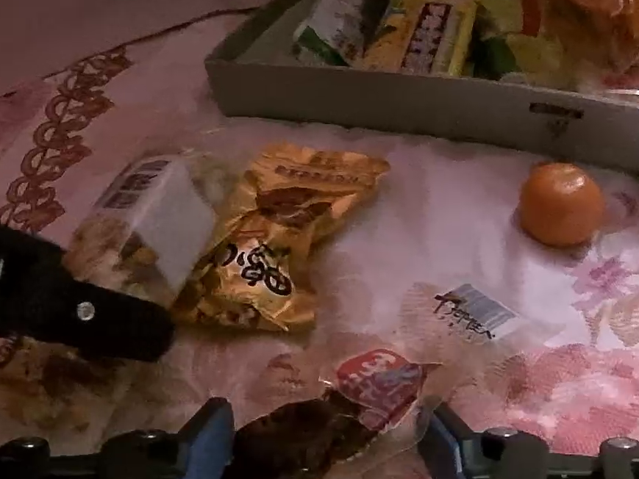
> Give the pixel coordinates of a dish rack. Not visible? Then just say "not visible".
not visible
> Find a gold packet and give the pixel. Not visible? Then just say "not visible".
[275, 242]
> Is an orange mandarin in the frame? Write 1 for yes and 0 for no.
1
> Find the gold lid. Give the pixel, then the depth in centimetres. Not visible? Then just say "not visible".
not visible
